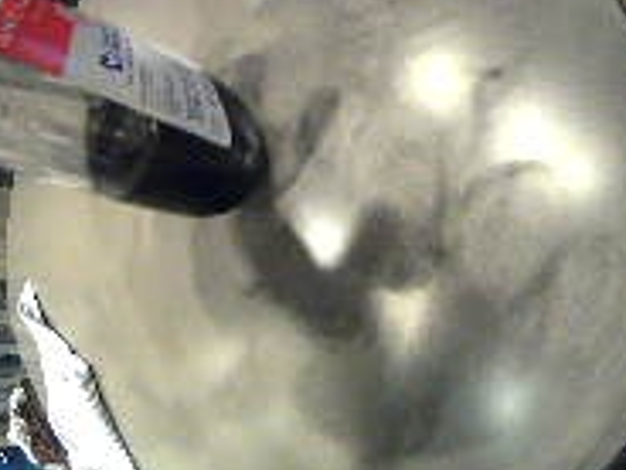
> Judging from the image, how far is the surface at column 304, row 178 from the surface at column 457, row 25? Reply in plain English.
The surface at column 304, row 178 and the surface at column 457, row 25 sit about 3.7 in from each other.
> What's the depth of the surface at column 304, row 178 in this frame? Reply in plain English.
The distance between the lens and the surface at column 304, row 178 is 4.1 in.
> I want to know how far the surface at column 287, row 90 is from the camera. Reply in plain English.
The camera's distance to the surface at column 287, row 90 comes out to 4.1 in.
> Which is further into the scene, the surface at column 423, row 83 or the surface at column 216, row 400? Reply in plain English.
Between the surface at column 423, row 83 and the surface at column 216, row 400, the object deeper in the scene is the surface at column 216, row 400.
